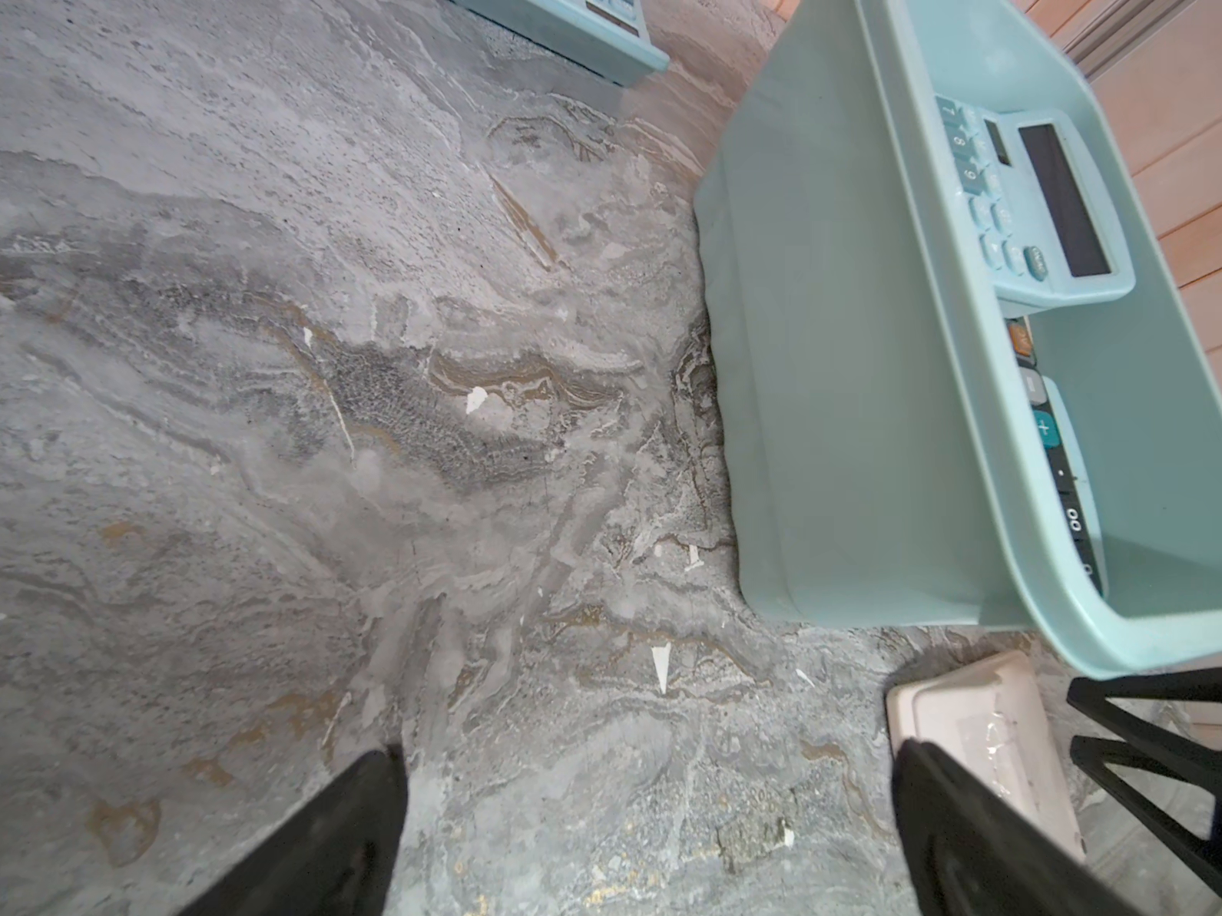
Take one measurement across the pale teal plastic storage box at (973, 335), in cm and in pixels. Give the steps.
Real size ≈ 22.6 cm
Edges: (716, 367), (1182, 310)
Apparent size = √((1182 − 716)² + (367 − 310)²) = 469 px
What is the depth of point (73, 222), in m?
0.164
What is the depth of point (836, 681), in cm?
26.4
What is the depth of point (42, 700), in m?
0.133
